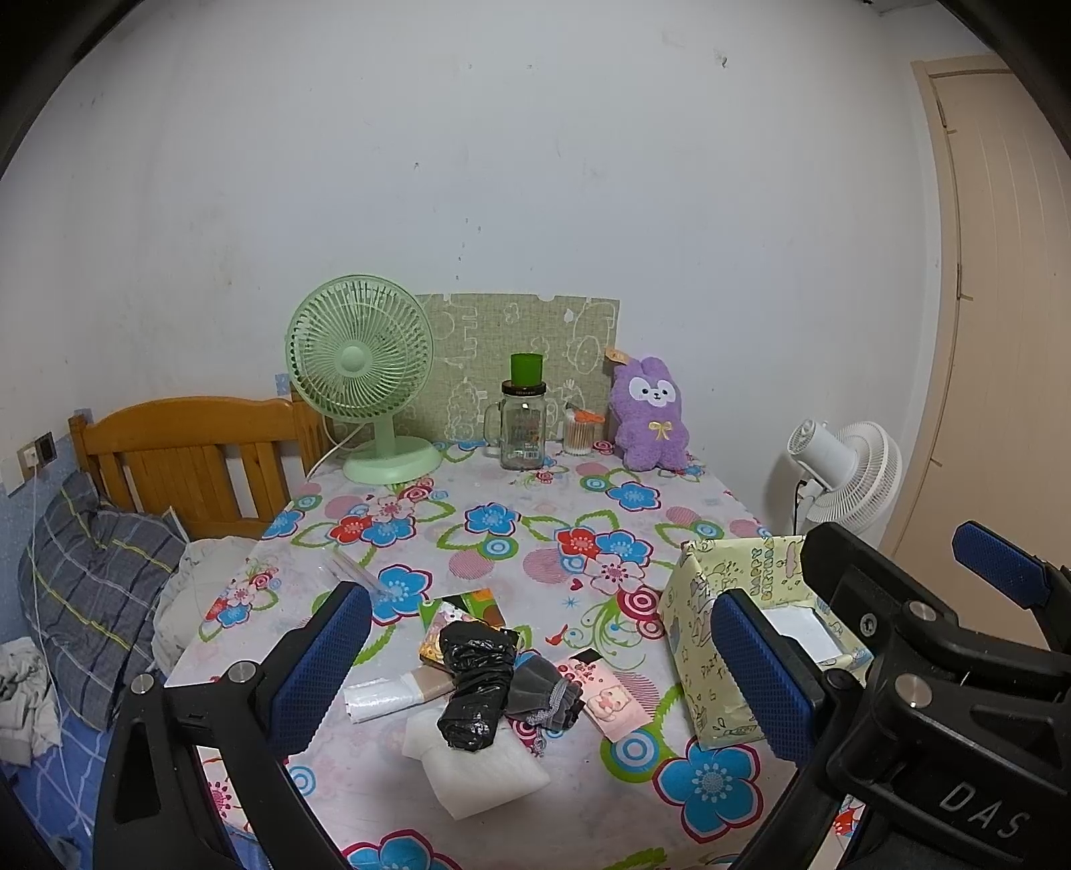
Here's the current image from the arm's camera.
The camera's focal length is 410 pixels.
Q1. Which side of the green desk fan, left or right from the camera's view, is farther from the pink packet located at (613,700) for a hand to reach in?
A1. Left.

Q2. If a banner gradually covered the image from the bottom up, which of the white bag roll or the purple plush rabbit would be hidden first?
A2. The white bag roll.

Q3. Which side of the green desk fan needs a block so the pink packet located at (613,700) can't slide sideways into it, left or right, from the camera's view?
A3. Right.

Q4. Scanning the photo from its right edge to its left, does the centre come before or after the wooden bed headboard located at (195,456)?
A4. Before.

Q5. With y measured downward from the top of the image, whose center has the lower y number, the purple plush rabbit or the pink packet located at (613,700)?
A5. The purple plush rabbit.

